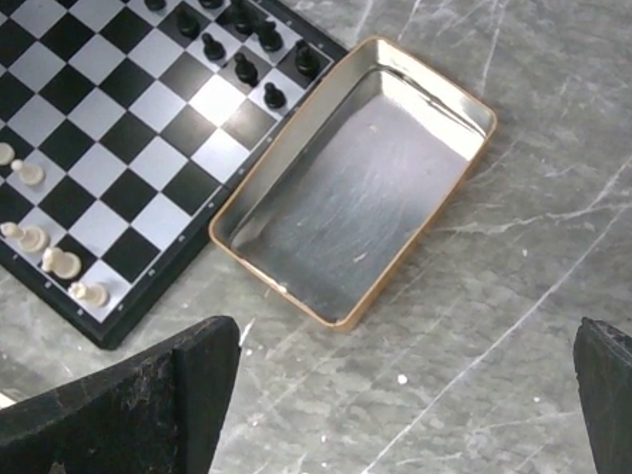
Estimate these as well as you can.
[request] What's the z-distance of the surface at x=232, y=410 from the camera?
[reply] 44.9 centimetres.
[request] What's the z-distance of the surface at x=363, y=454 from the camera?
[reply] 42.8 centimetres.
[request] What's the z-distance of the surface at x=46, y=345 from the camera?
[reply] 48.1 centimetres.
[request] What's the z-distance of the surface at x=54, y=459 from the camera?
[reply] 8.4 centimetres.
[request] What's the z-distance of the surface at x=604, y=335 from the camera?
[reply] 11.6 centimetres.
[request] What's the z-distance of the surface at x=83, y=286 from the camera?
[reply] 44.4 centimetres.
